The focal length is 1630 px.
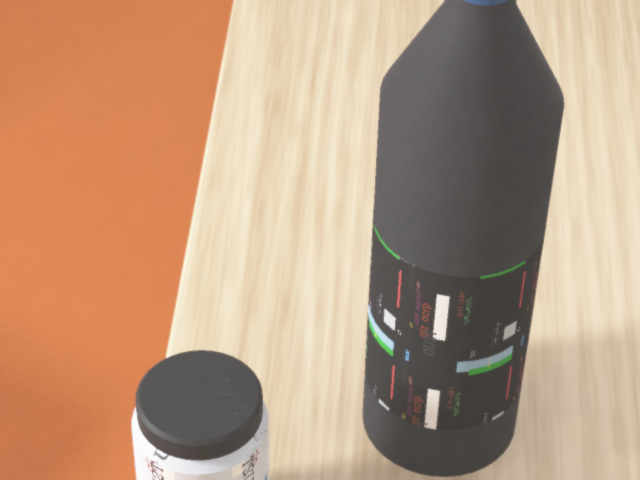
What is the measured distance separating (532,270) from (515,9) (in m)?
0.148

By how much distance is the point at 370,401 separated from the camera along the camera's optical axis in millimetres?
901

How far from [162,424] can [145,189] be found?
154.9cm

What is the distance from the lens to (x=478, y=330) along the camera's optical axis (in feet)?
2.703

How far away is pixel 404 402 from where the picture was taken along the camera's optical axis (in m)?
0.871

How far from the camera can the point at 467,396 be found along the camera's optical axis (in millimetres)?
858

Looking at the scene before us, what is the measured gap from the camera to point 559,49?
1.195m

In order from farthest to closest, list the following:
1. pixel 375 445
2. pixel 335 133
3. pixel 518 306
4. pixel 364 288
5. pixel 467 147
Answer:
pixel 335 133
pixel 364 288
pixel 375 445
pixel 518 306
pixel 467 147

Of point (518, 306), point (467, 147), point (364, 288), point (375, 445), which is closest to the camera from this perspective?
point (467, 147)

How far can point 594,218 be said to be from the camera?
106.1cm

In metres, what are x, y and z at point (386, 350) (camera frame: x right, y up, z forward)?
(0.035, -0.058, 0.857)

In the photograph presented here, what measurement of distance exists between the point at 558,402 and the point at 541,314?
71 millimetres

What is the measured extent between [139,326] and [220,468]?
1.342m

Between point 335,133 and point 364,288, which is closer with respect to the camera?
point 364,288

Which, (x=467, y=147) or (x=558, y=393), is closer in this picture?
(x=467, y=147)

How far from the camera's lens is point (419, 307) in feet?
2.684

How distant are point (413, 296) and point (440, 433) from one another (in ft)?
0.327

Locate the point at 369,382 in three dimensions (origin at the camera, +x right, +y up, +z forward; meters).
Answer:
(0.027, -0.078, 0.895)

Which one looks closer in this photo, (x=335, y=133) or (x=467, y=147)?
(x=467, y=147)

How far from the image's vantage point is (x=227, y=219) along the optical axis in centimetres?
105.4

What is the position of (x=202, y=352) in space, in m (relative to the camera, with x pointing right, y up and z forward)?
(-0.059, -0.056, 0.818)

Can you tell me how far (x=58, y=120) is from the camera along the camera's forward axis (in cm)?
242.3

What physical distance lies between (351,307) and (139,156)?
1407 mm
